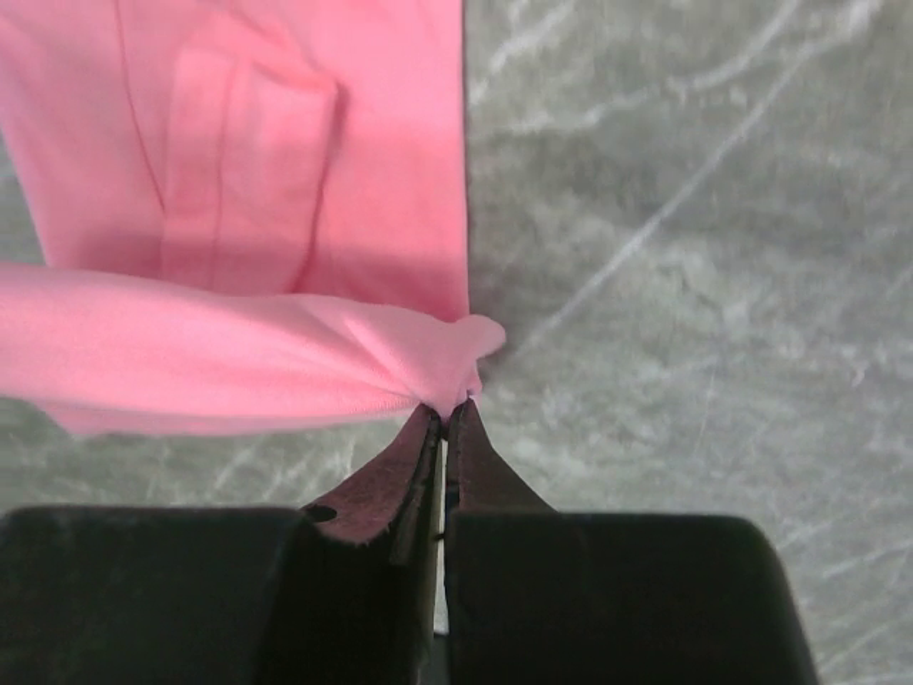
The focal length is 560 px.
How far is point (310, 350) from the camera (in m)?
0.139
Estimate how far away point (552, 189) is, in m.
0.271
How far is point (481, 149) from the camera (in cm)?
26.3
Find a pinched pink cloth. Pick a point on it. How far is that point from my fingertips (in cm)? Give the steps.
Where the fingertips would meet: pixel (448, 409), depth ≈ 14.9 cm
Pinched pink cloth: pixel (238, 167), depth ≈ 25.9 cm
Forward = object depth - fingertip depth = 25.9 - 14.9 = 11.0 cm
Right of the fingertips ≈ -10.1 cm
Down from the fingertips ≈ -9.9 cm
Total distance = √(forward² + right² + down²) = √(11.0² + (-10.1)² + (-9.9)²) = 17.9 cm
